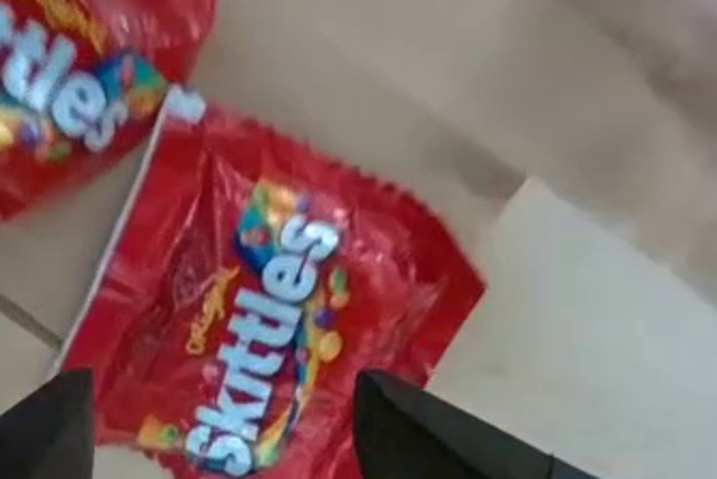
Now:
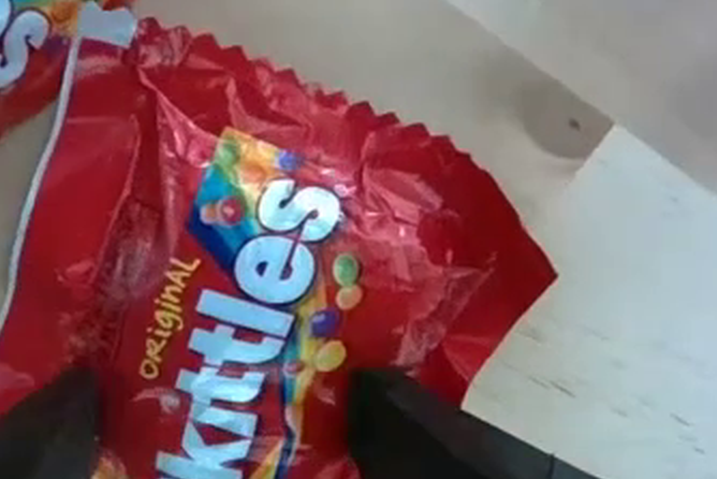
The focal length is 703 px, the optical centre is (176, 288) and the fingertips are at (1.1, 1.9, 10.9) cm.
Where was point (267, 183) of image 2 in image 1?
[287, 218]
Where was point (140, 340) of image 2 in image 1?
[188, 325]
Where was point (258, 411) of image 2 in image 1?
[274, 382]
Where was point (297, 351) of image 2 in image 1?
[305, 337]
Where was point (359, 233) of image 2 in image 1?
[349, 255]
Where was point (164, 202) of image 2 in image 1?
[214, 229]
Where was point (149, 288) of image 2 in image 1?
[200, 288]
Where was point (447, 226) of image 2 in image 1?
[412, 253]
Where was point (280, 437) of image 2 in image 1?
[288, 403]
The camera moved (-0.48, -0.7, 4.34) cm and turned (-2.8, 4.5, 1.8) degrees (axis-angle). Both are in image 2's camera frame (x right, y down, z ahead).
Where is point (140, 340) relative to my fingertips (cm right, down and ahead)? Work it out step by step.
Same point in image 1: (188, 325)
Lens distortion: small
Corrected for the turn = (188, 325) rotated by (2.8, -4.5, -1.8) degrees = (133, 291)
Shift in y = 291 - 340 = -49 px
Pixels from centre = 291 - 288 = 3 px
Depth = (focal length * move down - pixels from centre * move ahead) / shift = (703 * (-0.7) - 3 * 4.34) / (-49) = (-492.1 - 13.02) / (-49) = -505.12 / (-49) = 10.3 cm
Right of the camera = (x - centre x) * depth / focal length = (140 - 176) * 10.3 / 703 = -0.5 cm
Down from the camera = (y - centre y) * depth / focal length = (340 - 288) * 10.3 / 703 = 0.8 cm
Offset = (right, down, depth) - fingertips = (-0.5, 0.8, 10.3) - (1.1, 1.9, 10.9) = (-1.6, -1.1, -0.6) cm
Between the fingers? maybe
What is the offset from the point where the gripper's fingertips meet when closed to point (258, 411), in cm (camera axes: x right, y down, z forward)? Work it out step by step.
Same point in image 1: (274, 382)
Lens distortion: small
Corrected for the turn = (274, 382) rotated by (2.8, -4.5, -1.8) degrees = (220, 344)
Shift in y = 344 - 411 = -67 px
Pixels from centre = 344 - 288 = 56 px
Depth = (focal length * move down - pixels from centre * move ahead) / shift = (703 * (-0.7) - 56 * 4.34) / (-67) = (-492.1 - 243.04) / (-67) = -735.14 / (-67) = 11.0 cm
Right of the camera = (x - centre x) * depth / focal length = (258 - 176) * 11.0 / 703 = 1.3 cm
Down from the camera = (y - centre y) * depth / focal length = (411 - 288) * 11.0 / 703 = 1.9 cm
Offset = (right, down, depth) - fingertips = (1.3, 1.9, 11.0) - (1.1, 1.9, 10.9) = (0.2, 0.0, 0.1) cm
Between the fingers? yes
